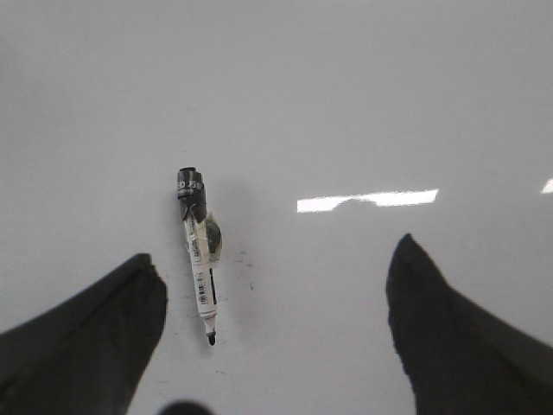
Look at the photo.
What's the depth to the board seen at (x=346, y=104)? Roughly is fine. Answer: roughly 366 millimeters
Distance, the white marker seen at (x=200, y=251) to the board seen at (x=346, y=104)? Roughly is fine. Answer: roughly 174 millimeters
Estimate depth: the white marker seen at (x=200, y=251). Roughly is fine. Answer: roughly 328 millimeters
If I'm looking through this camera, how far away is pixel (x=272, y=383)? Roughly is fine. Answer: roughly 347 millimeters
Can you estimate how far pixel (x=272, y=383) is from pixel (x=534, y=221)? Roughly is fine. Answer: roughly 256 millimeters
